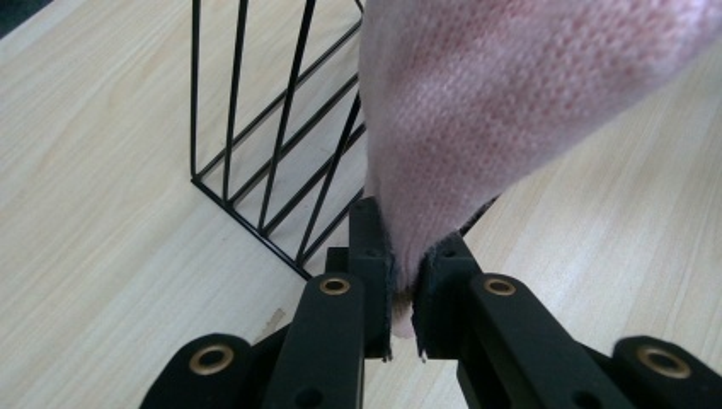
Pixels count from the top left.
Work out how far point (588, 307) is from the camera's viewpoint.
roughly 9.4 in
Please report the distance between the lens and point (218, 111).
roughly 11.0 in
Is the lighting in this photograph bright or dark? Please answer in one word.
Bright
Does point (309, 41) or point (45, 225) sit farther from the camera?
point (309, 41)
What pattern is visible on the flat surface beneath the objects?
A pale wood grain
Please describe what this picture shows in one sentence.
A black two-fingered gripper holds a pink knitted fabric item above a light wood-grain surface, with a black wire frame behind it.
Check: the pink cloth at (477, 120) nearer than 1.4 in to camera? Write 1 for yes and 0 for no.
0
